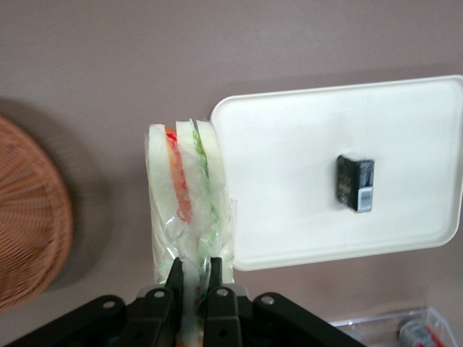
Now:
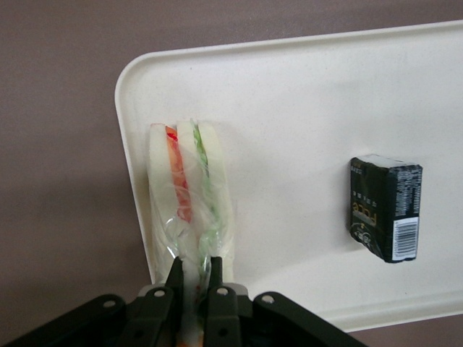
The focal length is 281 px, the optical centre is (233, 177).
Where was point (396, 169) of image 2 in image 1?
[360, 162]
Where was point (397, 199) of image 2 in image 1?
[360, 178]
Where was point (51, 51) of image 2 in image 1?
[177, 94]
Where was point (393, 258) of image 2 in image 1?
[358, 210]
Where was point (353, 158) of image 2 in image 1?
[339, 155]
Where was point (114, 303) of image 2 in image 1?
on the gripper
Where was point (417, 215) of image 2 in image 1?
[371, 186]
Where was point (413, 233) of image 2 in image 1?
[369, 197]
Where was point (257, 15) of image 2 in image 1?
[289, 75]
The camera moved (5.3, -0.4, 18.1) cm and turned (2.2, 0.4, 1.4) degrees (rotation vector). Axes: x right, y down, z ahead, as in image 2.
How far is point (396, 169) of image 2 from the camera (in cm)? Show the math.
Match in image 1: (360, 162)
Lens distortion: small
Without the rotation = (360, 162) rotated by (-2.2, -0.4, -1.4) degrees = (357, 170)
Parallax in x = 357 - 396 = -39 px
Pixels from centre = 357 - 233 = 124 px
Depth = (focal length * move right - pixels from centre * move ahead) / parallax = (281 * 5.3 - 124 * 18.1) / (-39) = (1489.3 - 2244.4) / (-39) = -755.1 / (-39) = 19.4 cm
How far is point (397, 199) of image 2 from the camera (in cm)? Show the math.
Match in image 1: (360, 178)
Lens distortion: small
Without the rotation = (360, 178) rotated by (-2.2, -0.4, -1.4) degrees = (358, 186)
Parallax in x = 358 - 397 = -39 px
Pixels from centre = 358 - 233 = 125 px
Depth = (focal length * move right - pixels from centre * move ahead) / parallax = (281 * 5.3 - 125 * 18.1) / (-39) = (1489.3 - 2262.5) / (-39) = -773.2 / (-39) = 19.8 cm
